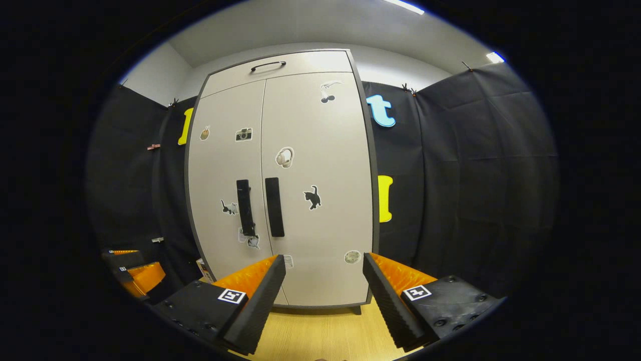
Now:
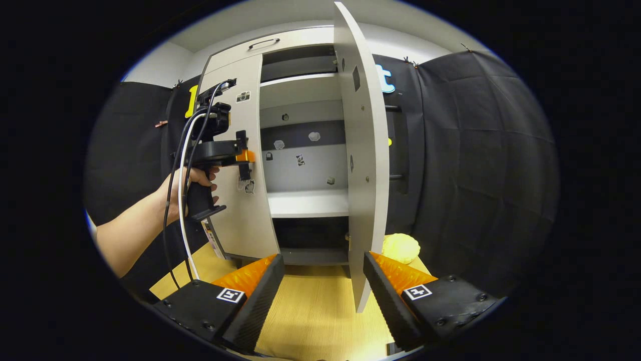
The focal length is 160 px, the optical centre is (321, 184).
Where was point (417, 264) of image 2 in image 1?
hidden
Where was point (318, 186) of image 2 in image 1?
hidden
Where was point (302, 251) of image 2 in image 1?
hidden
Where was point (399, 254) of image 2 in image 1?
hidden
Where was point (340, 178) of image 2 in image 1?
hidden
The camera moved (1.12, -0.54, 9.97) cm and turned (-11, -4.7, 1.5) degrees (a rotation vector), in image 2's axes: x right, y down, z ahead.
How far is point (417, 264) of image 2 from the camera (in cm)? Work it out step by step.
In image 1: hidden, so can't triangulate
Depth by eye ≈ 44.1 cm
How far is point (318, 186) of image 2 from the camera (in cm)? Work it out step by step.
In image 1: hidden, so can't triangulate
Depth by eye ≈ 62.7 cm
